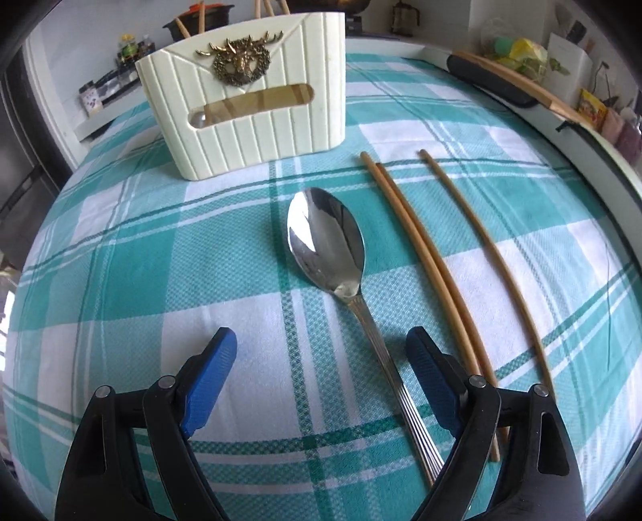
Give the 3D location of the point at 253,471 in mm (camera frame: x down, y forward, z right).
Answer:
(95, 82, -30)

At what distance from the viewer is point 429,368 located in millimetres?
84

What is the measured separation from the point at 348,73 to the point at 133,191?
0.406m

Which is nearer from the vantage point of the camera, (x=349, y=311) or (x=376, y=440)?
(x=376, y=440)

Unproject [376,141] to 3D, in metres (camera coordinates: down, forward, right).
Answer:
(-0.118, 0.212, 0.055)

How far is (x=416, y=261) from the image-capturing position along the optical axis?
0.139 m

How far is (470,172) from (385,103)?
0.162 metres

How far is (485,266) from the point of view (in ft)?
0.441

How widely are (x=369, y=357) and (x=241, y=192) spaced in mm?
147

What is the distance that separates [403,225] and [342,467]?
142 mm

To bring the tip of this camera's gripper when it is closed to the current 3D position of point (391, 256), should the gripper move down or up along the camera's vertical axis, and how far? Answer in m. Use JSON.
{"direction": "up", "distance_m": 0.040}

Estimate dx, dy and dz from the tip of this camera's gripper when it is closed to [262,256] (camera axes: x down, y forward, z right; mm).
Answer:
(-40, 16, -34)

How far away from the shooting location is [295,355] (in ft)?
0.374

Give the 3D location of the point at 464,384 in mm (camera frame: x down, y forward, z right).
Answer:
(41, 68, 50)

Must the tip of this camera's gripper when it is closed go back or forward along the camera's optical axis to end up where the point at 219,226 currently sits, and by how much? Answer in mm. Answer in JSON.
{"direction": "forward", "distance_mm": 31}

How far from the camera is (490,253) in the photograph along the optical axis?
0.458 feet

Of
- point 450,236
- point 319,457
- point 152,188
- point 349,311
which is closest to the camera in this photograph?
point 319,457

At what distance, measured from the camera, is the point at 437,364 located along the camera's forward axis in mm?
80

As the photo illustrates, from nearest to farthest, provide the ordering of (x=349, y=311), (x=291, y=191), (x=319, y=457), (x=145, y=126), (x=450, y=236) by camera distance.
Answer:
(x=319, y=457) → (x=349, y=311) → (x=450, y=236) → (x=291, y=191) → (x=145, y=126)

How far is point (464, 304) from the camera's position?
0.119 metres

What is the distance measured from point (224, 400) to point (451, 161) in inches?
10.02

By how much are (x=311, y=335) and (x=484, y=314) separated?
0.326 feet

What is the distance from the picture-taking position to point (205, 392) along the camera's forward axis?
76 mm

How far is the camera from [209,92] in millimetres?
132

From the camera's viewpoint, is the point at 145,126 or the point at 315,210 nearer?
the point at 315,210

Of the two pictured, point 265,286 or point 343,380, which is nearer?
point 343,380

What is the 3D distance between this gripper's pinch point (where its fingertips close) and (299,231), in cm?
5.4
